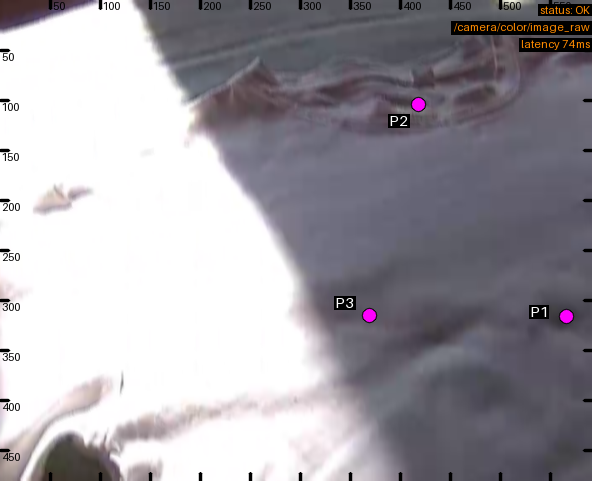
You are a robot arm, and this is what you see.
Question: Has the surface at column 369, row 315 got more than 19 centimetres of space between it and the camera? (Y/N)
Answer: Y.

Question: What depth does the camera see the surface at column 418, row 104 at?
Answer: 36.8 centimetres.

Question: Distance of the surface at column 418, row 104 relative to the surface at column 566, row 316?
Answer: 16.6 centimetres.

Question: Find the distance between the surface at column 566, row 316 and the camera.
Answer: 25.6 centimetres.

